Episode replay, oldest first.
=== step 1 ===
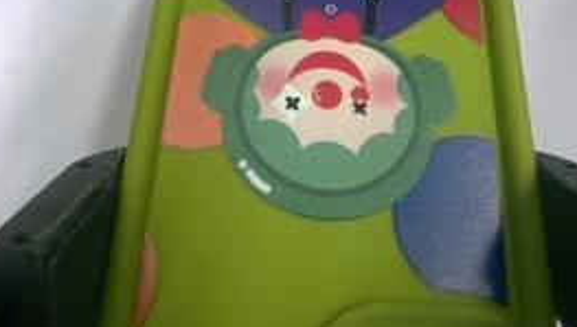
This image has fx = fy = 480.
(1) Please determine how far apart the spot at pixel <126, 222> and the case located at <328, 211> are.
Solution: I get 0.033 m.
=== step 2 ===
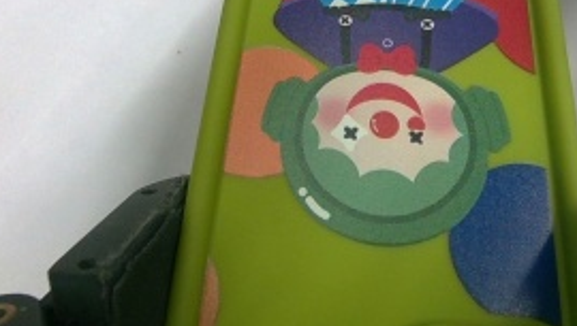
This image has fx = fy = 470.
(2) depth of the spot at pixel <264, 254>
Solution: Roughly 0.078 m.
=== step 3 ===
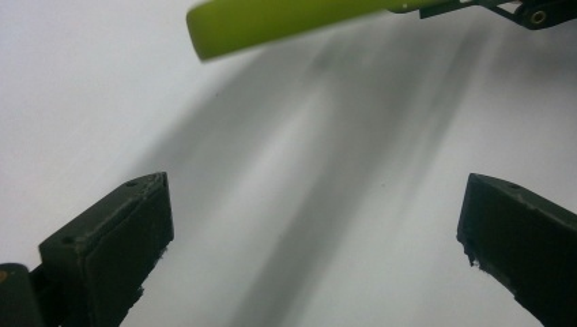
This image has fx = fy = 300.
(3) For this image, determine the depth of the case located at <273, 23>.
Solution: Close to 0.140 m.
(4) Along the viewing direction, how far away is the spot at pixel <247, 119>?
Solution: Roughly 0.201 m.
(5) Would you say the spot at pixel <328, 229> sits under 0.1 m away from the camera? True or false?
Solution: False.
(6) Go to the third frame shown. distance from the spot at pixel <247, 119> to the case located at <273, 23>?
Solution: I'd say 0.073 m.
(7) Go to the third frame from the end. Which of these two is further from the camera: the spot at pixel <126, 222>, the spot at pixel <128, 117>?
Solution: The spot at pixel <128, 117> is further.
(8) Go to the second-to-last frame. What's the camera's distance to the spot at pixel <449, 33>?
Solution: Somewhere near 0.087 m.
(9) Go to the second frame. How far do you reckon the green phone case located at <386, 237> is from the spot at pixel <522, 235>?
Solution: Somewhere around 0.023 m.
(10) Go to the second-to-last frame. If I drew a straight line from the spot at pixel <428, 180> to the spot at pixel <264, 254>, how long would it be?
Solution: That's roughly 0.031 m.
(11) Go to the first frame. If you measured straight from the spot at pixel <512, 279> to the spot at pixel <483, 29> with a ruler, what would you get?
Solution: They're about 0.045 m apart.
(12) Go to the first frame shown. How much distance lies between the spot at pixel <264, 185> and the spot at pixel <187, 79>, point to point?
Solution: Around 0.024 m, point to point.
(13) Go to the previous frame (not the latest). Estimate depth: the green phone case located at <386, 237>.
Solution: The depth is 0.076 m.
